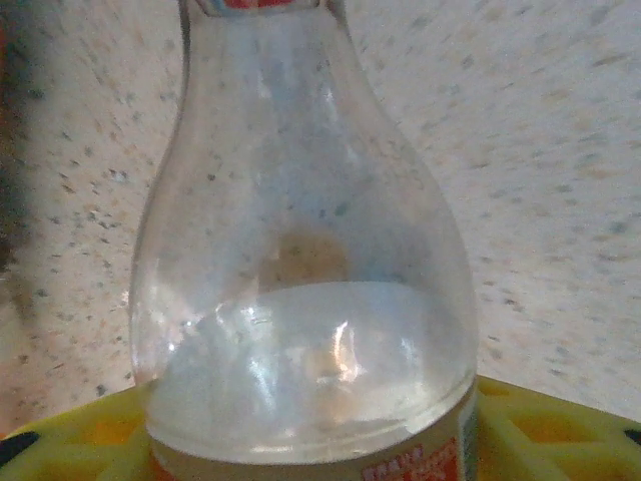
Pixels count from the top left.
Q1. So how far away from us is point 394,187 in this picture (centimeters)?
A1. Close to 11.7 centimeters.

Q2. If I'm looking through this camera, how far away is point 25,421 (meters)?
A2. Around 0.139 meters.

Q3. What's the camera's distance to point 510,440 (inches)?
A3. Looks like 2.4 inches.

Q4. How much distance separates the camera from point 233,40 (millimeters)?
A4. It's roughly 107 millimeters from the lens.

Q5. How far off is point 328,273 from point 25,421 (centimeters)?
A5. Around 12.4 centimeters, point to point.

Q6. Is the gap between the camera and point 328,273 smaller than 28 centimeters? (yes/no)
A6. yes

